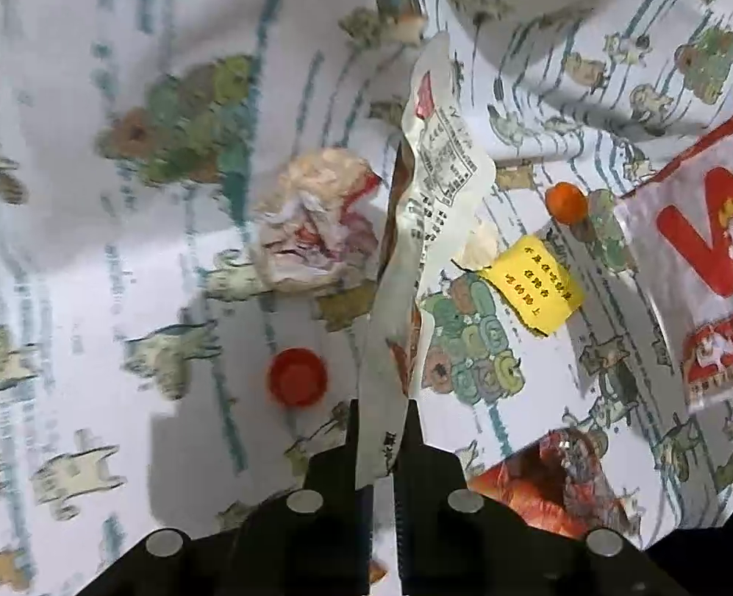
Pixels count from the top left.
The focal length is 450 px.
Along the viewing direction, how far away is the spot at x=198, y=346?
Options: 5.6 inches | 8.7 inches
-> 8.7 inches
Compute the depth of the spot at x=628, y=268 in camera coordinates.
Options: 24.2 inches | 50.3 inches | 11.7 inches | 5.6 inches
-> 11.7 inches
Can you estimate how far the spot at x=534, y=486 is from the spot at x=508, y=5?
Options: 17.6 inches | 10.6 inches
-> 10.6 inches
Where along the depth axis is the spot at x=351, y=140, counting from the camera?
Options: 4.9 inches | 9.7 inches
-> 9.7 inches
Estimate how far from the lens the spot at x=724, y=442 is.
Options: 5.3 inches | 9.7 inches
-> 9.7 inches
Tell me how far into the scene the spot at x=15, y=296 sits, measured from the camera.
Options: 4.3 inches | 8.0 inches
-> 8.0 inches
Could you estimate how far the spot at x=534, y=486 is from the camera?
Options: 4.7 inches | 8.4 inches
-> 8.4 inches
